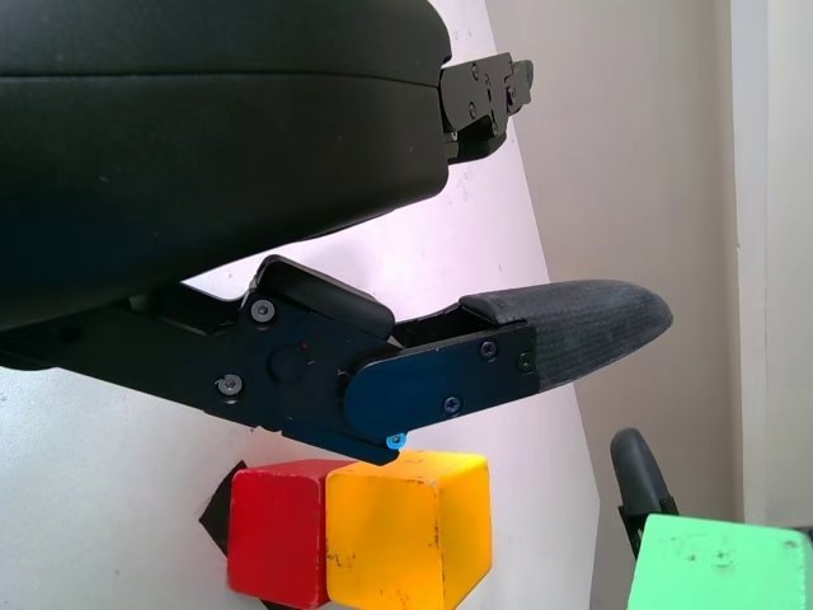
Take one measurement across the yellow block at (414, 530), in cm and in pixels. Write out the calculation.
Physical span: about 6.4 cm
Opposite edges: (327, 530), (490, 530)
Apparent span = 490 - 327 = 163 px
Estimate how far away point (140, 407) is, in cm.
17.0
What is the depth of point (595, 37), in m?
0.52
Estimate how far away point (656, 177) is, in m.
0.56
